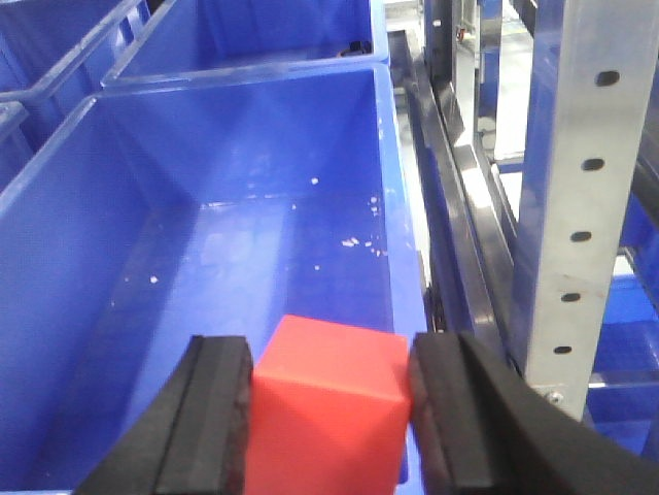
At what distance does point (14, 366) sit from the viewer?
1.381 feet

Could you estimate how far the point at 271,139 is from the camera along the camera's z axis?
61.4 cm

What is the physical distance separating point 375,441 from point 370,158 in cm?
53.8

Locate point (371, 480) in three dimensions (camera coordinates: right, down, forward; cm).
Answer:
(0.9, 5.3, 10.9)

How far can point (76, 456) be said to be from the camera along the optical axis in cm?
43.6

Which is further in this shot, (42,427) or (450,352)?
(42,427)

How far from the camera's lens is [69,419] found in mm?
461

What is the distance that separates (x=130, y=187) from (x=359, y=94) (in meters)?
0.30

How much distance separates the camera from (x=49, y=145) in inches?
19.86

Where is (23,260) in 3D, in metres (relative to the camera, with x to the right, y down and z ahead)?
(-0.261, 0.026, 0.440)

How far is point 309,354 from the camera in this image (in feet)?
0.37

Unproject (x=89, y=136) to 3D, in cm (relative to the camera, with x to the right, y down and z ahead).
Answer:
(-26.0, -10.1, 55.7)

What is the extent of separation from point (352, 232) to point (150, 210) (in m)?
0.27

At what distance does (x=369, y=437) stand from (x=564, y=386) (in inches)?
13.53

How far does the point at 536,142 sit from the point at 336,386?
0.834ft

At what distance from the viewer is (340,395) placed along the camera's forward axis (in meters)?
0.10

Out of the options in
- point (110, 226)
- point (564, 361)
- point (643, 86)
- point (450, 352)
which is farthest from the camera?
point (110, 226)

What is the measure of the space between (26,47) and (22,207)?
0.70 meters

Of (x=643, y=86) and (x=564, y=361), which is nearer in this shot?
(x=643, y=86)

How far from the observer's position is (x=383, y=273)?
553 millimetres

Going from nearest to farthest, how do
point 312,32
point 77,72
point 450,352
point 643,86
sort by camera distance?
point 450,352 → point 643,86 → point 77,72 → point 312,32

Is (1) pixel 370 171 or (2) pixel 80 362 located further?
(1) pixel 370 171

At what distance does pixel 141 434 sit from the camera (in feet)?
0.26
